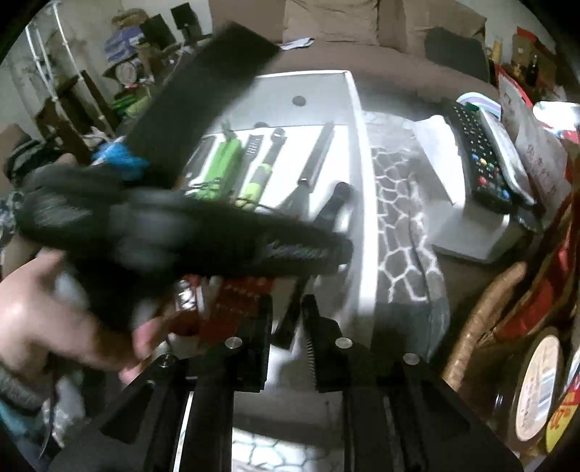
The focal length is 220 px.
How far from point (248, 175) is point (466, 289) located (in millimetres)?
315

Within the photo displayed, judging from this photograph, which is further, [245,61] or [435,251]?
[435,251]

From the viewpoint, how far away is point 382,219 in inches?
9.59

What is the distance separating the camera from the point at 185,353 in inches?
7.51

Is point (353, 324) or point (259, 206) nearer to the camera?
point (353, 324)

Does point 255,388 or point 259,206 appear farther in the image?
point 259,206

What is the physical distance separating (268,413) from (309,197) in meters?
0.232

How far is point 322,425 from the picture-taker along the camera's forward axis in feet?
0.478

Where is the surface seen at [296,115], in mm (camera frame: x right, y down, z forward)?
(19, -206, 328)

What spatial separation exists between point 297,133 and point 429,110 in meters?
0.714

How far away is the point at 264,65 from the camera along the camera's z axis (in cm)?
6.6

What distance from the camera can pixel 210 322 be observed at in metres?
0.177

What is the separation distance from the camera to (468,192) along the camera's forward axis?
0.140 m

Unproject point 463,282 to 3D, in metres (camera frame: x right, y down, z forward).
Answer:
(0.199, 0.047, 0.188)

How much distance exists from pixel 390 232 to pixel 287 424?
0.226 meters

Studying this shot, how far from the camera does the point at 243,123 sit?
355 millimetres

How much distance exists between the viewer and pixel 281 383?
169 mm
